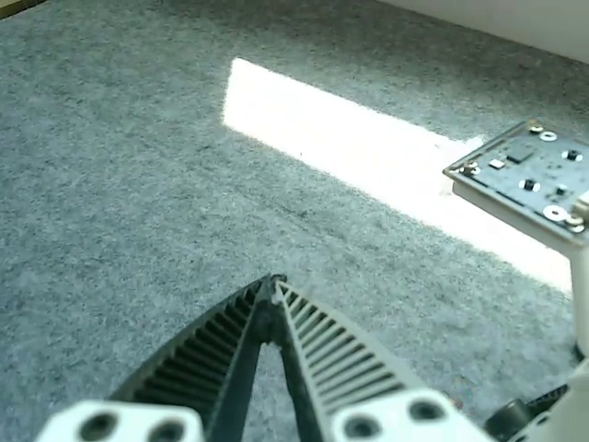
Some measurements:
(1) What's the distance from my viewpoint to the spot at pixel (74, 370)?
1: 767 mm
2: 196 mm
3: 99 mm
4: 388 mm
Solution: 2
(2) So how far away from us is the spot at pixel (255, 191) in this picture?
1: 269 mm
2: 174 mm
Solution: 1
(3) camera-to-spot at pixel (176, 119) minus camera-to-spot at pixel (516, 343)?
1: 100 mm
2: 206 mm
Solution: 1
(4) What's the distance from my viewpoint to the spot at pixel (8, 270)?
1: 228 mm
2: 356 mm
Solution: 1
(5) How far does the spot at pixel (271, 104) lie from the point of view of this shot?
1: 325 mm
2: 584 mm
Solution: 1
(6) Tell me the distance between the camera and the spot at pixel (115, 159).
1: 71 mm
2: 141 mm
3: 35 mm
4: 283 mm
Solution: 4
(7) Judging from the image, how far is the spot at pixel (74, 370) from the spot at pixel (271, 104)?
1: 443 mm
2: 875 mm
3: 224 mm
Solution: 3
